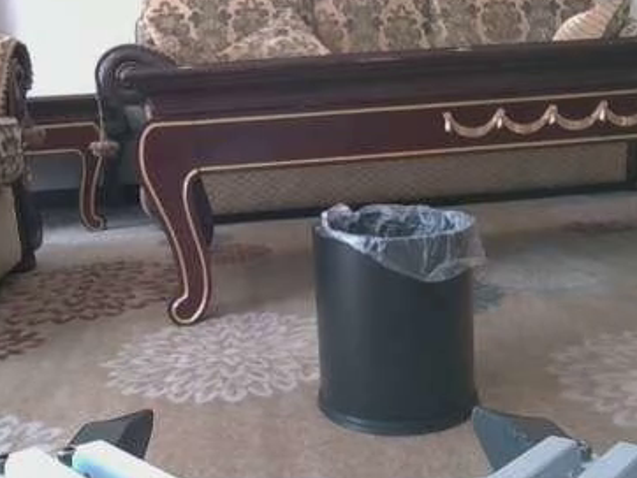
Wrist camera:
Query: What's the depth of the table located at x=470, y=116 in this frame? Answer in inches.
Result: 56.0 in
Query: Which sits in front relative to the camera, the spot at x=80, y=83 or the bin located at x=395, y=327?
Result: The bin located at x=395, y=327
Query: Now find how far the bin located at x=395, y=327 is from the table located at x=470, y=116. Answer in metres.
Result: 0.690 m
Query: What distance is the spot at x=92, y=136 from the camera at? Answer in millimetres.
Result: 2505 mm
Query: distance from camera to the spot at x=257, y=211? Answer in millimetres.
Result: 2571 mm
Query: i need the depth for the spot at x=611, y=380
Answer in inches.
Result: 40.8 in
